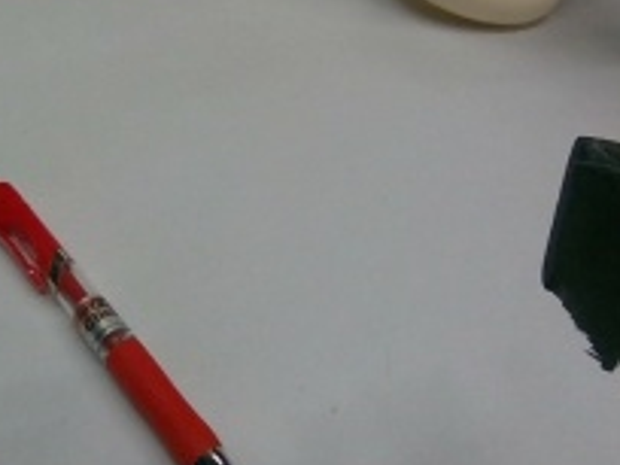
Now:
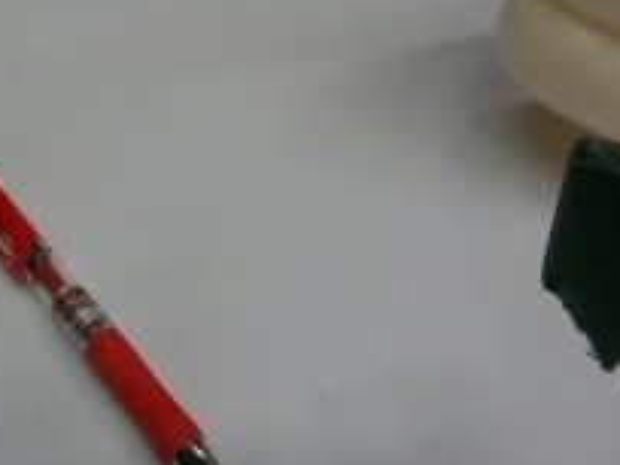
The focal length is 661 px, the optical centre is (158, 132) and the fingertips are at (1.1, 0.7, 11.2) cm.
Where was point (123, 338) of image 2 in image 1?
[142, 348]
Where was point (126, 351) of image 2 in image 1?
[146, 360]
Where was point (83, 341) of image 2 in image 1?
[104, 350]
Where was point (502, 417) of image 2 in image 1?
[511, 430]
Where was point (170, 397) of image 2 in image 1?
[189, 406]
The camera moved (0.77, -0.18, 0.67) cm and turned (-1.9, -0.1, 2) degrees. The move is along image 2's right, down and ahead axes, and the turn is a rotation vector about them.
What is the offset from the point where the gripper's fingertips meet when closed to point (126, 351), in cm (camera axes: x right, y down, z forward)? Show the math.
Match in image 1: (146, 360)
Lens distortion: small
Without the rotation = (146, 360) rotated by (1.9, 0.1, -2) degrees = (155, 336)
Parallax in x = 155 - 126 = 29 px
Pixels from centre = 155 - 158 = -3 px
Depth = (focal length · move right - pixels from centre · move ahead) / parallax = (661 · 0.77 - (-3) · 0.67) / 29 = (508.97 - (-2.01)) / 29 = 510.98 / 29 = 17.6 cm
Right of the camera = (x - centre x) · depth / focal length = (126 - 158) · 17.6 / 661 = -0.9 cm
Down from the camera = (y - centre y) · depth / focal length = (351 - 132) · 17.6 / 661 = 5.8 cm
From the fingertips = (right, down, depth) - fingertips = (-0.9, 5.8, 17.6) - (1.1, 0.7, 11.2) = (-2.0, 5.1, 6.4) cm
Between the fingers? no
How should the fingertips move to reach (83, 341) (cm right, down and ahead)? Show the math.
Match in image 1: (104, 350)
Lens distortion: small
Without the rotation = (104, 350) rotated by (1.9, 0.1, -2) degrees = (113, 328)
Parallax in x = 113 - 83 = 30 px
Pixels from centre = 113 - 158 = -45 px
Depth = (focal length · move right - pixels from centre · move ahead) / parallax = (661 · 0.77 - (-45) · 0.67) / 30 = (508.97 - (-30.15)) / 30 = 539.12 / 30 = 18.0 cm
Right of the camera = (x - centre x) · depth / focal length = (83 - 158) · 18.0 / 661 = -2.0 cm
Down from the camera = (y - centre y) · depth / focal length = (341 - 132) · 18.0 / 661 = 5.7 cm
From the fingertips = (right, down, depth) - fingertips = (-2.0, 5.7, 18.0) - (1.1, 0.7, 11.2) = (-3.1, 5.0, 6.8) cm
Between the fingers? no
